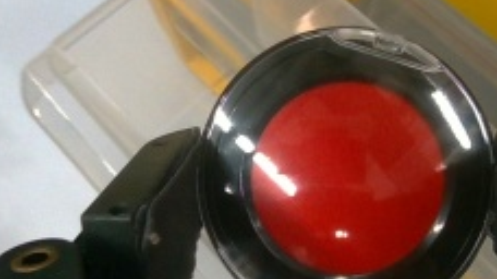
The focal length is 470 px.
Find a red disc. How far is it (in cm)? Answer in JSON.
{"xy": [347, 186], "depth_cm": 8.4}
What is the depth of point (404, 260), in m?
0.084
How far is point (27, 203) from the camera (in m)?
0.404
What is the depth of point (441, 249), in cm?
8.4
